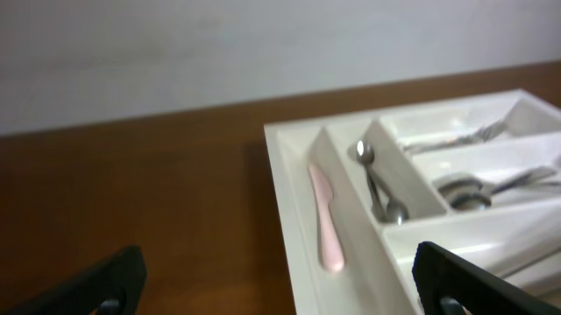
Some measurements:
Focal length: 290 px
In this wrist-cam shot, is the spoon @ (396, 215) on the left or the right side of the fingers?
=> right
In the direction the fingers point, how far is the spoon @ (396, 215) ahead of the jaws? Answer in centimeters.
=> 21.0
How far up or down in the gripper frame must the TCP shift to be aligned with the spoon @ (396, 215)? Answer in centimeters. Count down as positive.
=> 14.4
